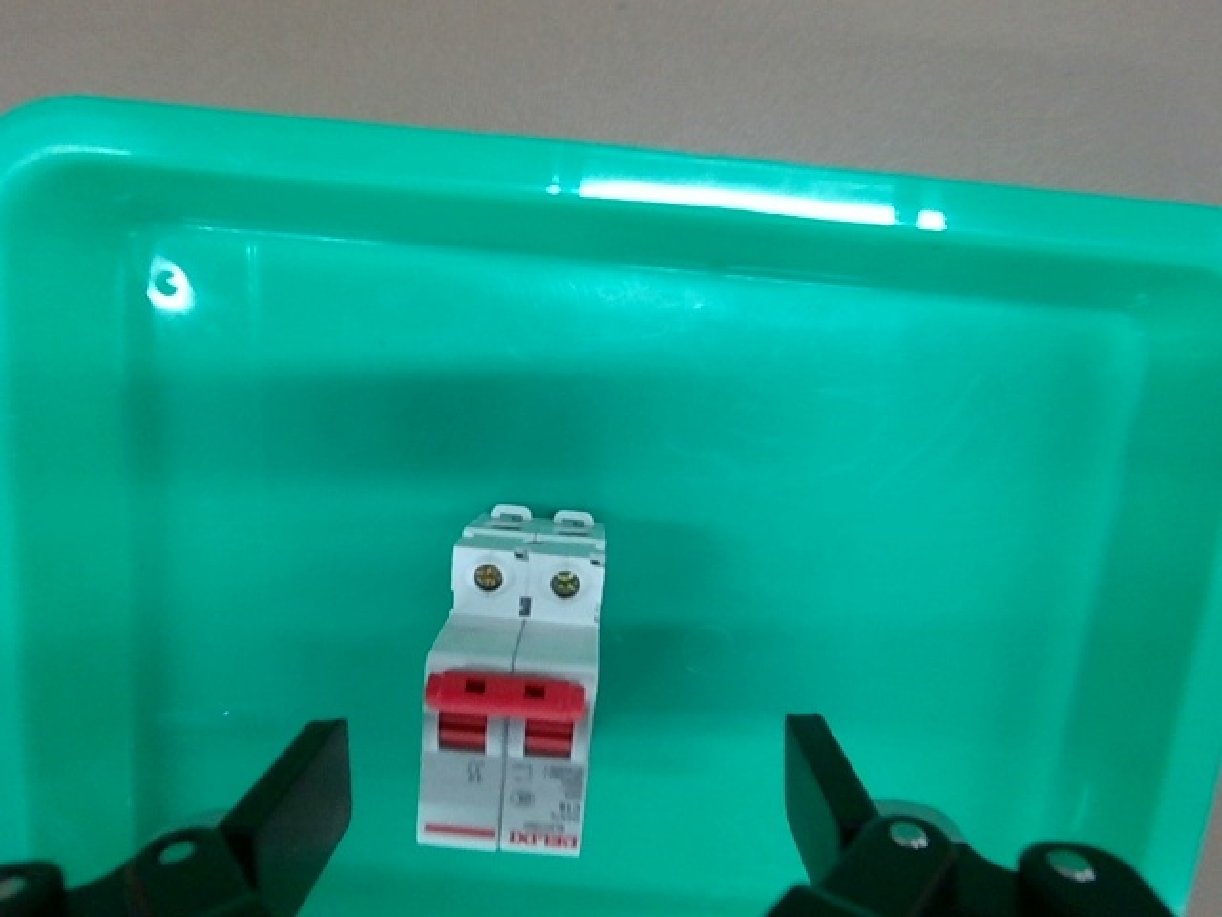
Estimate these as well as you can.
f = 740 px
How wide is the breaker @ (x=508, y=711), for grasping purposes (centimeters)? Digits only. 3.5
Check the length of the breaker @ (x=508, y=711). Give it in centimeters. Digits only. 8.6
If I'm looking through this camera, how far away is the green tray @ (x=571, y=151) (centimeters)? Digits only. 16.4
